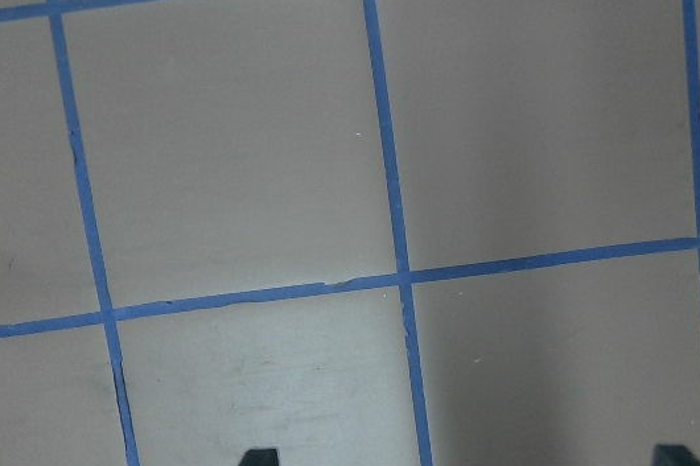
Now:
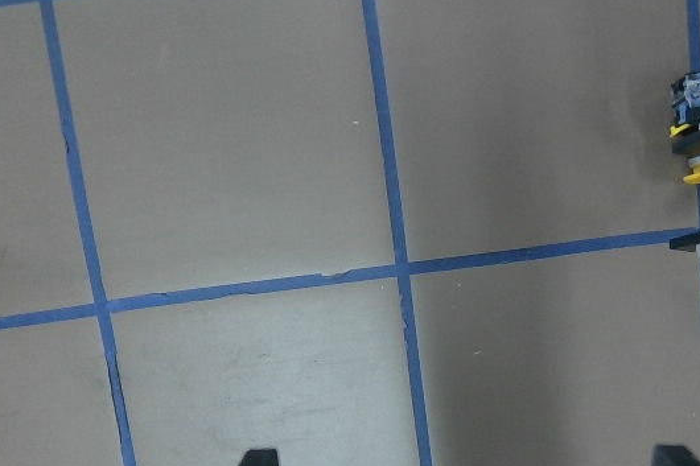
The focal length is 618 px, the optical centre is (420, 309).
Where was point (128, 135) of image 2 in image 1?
[135, 146]
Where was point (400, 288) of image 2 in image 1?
[402, 296]
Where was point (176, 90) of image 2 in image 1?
[182, 102]
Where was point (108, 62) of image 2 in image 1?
[116, 75]
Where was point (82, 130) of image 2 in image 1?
[90, 141]
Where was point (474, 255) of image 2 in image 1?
[475, 264]
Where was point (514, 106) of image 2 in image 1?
[514, 118]
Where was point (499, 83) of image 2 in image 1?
[500, 96]
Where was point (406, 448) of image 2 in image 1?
[407, 454]
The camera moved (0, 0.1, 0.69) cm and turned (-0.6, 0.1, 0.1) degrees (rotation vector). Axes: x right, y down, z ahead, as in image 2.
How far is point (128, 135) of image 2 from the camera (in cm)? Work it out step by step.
In image 1: (135, 146)
Lens distortion: small
With the camera's turn undone = (135, 146) rotated by (0.6, -0.1, -0.1) degrees = (133, 139)
Disparity in x = 133 - 128 = 5 px, too small to triangulate
Depth by eye ≈ 46.7 cm
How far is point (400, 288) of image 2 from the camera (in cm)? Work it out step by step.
In image 1: (402, 296)
Lens distortion: small
With the camera's turn undone = (402, 296) rotated by (0.6, -0.1, -0.1) degrees = (401, 290)
Disparity in y = 290 - 288 = 2 px, too small to triangulate
Depth by eye ≈ 48.5 cm
